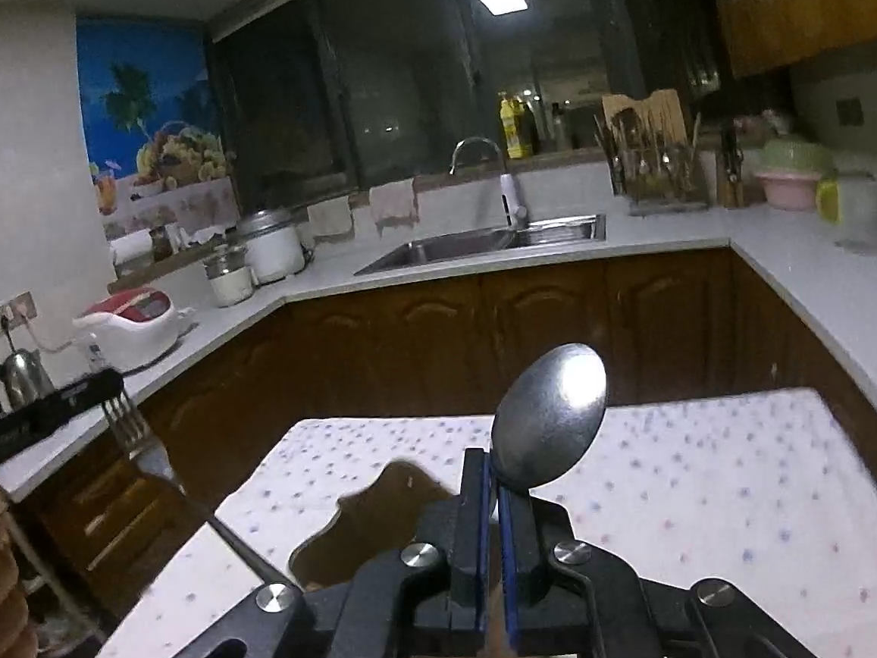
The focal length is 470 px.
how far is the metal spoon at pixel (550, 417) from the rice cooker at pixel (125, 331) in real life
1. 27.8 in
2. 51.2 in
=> 2.
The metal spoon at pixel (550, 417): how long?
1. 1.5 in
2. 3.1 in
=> 1.
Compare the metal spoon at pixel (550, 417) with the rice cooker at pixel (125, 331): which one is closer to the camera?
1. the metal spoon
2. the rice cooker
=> 1.
